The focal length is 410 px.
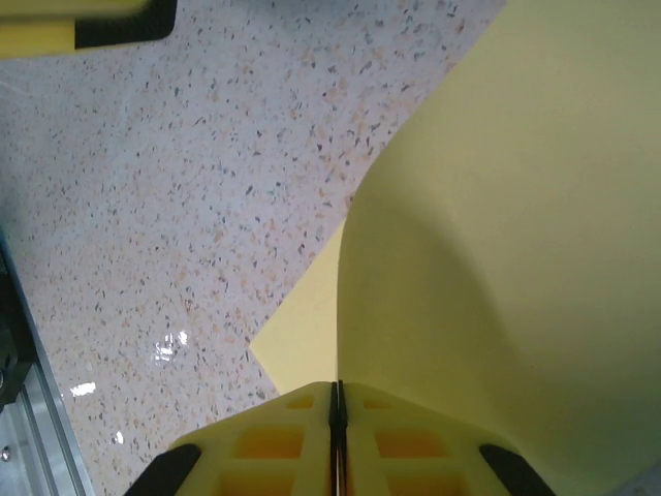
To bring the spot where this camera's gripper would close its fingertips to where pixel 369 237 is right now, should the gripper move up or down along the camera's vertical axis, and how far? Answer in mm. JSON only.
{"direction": "up", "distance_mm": 39}

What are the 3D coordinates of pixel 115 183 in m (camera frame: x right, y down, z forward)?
(-0.118, -0.037, 0.219)

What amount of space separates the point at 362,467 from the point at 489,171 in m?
0.081

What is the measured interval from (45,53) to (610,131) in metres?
0.127

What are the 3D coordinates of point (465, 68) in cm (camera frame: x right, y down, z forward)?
(3.7, -5.1, 11.1)

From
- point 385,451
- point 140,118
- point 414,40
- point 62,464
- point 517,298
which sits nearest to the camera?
point 385,451

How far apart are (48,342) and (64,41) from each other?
0.236 m

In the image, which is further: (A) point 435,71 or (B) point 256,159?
(B) point 256,159

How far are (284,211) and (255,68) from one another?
0.061m

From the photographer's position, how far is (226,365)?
161 mm

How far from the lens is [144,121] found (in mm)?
206

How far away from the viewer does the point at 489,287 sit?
0.104m

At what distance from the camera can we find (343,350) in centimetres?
12.6

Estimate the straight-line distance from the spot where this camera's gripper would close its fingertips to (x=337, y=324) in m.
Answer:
0.038

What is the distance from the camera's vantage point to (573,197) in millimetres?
95

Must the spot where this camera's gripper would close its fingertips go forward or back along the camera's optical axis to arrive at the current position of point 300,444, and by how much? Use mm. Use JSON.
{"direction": "back", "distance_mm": 25}

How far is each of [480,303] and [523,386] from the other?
22 millimetres

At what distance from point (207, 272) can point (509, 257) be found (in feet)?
0.391

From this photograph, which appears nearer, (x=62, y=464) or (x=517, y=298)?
(x=517, y=298)

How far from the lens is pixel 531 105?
10.1cm

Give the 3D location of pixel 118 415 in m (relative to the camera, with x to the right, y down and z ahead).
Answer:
(-0.109, 0.084, 0.205)

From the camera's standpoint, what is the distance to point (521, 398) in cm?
9.7

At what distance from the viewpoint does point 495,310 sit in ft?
0.336

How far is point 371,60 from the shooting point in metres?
0.129

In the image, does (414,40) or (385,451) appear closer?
(385,451)

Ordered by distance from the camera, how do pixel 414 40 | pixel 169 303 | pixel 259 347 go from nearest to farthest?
pixel 414 40 < pixel 259 347 < pixel 169 303

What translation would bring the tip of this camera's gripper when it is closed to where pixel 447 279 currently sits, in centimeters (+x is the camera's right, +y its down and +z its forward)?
(3.0, -2.7, 1.7)
